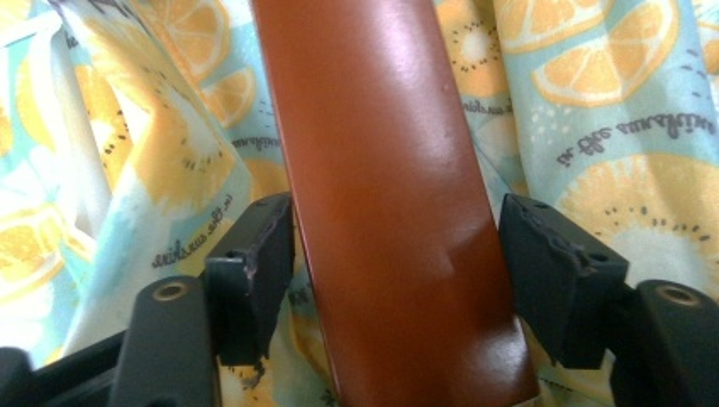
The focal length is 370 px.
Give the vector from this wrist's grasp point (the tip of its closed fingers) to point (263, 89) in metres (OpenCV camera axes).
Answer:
(-0.046, -0.053, 0.030)

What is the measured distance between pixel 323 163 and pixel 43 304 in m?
0.11

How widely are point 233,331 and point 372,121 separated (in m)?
0.06

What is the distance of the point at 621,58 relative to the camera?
0.09 m

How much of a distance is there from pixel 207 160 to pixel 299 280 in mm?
61

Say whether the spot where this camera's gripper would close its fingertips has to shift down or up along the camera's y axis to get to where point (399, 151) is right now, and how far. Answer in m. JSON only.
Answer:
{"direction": "up", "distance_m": 0.021}

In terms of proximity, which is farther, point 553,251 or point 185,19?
point 185,19

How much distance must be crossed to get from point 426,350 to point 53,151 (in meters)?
0.13

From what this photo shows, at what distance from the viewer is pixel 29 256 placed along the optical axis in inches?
4.84

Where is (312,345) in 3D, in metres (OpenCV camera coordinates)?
(-0.017, 0.052, 0.136)

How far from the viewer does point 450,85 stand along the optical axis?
90mm

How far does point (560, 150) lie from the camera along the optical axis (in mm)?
99

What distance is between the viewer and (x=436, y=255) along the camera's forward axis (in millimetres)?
85

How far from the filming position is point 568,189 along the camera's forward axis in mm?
96

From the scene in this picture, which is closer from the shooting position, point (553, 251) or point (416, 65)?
point (553, 251)

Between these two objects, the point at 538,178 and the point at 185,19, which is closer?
the point at 538,178

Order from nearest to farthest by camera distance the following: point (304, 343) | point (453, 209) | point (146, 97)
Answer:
1. point (146, 97)
2. point (453, 209)
3. point (304, 343)

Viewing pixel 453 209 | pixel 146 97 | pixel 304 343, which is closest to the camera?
pixel 146 97

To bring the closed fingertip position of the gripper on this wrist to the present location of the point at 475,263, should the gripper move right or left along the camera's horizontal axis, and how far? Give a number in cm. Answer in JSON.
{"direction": "right", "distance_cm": 1.8}

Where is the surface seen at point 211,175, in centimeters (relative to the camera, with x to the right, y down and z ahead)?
(-3.7, -0.7, 9.2)

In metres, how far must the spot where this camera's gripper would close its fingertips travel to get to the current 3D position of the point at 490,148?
0.07

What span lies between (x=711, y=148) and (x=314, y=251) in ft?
0.29

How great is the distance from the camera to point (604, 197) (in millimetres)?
90

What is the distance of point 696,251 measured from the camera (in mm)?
78

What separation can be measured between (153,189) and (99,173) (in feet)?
0.23

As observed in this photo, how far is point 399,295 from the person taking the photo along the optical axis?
0.09 metres

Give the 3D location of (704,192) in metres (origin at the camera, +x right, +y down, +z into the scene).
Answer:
(0.073, -0.003, 0.077)
